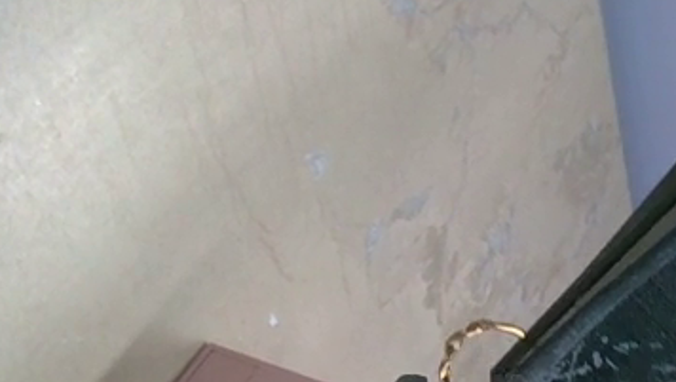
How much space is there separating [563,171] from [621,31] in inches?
6.72

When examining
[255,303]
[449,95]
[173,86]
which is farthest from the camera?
[449,95]

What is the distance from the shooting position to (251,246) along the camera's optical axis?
0.419 m

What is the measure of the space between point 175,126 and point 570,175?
0.415m

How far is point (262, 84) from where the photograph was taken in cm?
41.2

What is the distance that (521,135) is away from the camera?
61.4cm

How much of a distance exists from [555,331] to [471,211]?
425mm

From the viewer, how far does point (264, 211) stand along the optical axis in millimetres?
422

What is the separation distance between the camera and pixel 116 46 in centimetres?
35.1

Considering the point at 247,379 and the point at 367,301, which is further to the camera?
the point at 367,301

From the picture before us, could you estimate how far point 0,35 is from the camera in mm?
316

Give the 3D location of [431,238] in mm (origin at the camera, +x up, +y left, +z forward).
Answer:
(-31, -62, 541)

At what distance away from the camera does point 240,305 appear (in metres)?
0.418

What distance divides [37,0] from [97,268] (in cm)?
10.4

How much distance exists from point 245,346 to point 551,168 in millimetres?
337

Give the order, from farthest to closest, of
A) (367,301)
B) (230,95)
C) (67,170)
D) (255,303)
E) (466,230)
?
(466,230) > (367,301) > (255,303) > (230,95) > (67,170)

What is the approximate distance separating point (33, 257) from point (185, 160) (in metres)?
0.079

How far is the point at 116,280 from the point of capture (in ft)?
1.190

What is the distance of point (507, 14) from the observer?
0.572m

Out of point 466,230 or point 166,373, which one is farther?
point 466,230

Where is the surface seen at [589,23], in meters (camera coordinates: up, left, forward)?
(0.137, -0.206, 0.674)

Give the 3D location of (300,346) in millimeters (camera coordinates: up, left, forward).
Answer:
(-86, 20, 458)

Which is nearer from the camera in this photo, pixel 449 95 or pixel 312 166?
pixel 312 166
